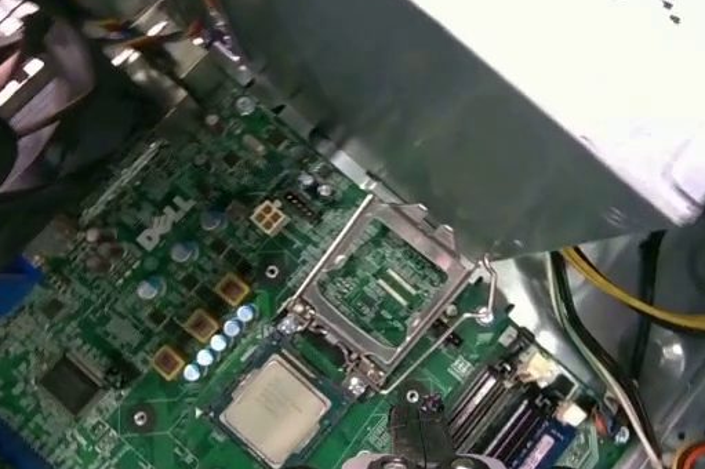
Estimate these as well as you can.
Is the metal load plate at pixel (384, 277) found to the left or right of the cpu in this wrist-cam image? Return JSON. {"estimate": "right"}
Would moving the big grey power supply left or right bring it to the horizontal centre of the image? Return JSON. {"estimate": "left"}
To reach where the cpu sits, must the big grey power supply move closer to the camera or farther from the camera? Return JSON. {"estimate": "farther"}
The big grey power supply is the target. Does the metal load plate at pixel (384, 277) need to go farther from the camera or closer to it to reach it? Answer with one word. Return JSON. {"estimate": "closer"}
In terms of width, is the cpu smaller than 0.7 in? Return JSON. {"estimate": false}
